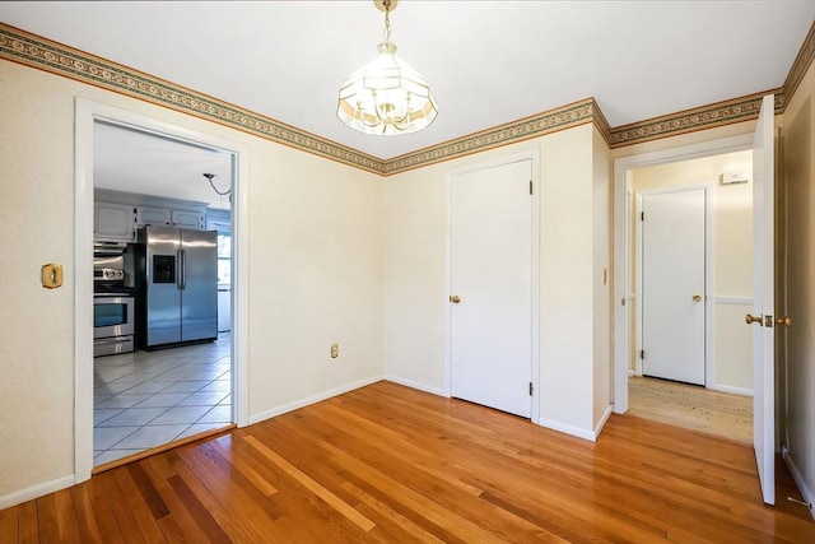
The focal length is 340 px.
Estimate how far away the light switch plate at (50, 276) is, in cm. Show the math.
Opposite edges: (52, 263), (52, 289)
Physical size ≈ 14.0 cm
Size in pixels = 289 − 263 = 26 px
Depth = focal length × physical size ÷ size in pixels = 340 × 14.0 ÷ 26 = 183.1 cm
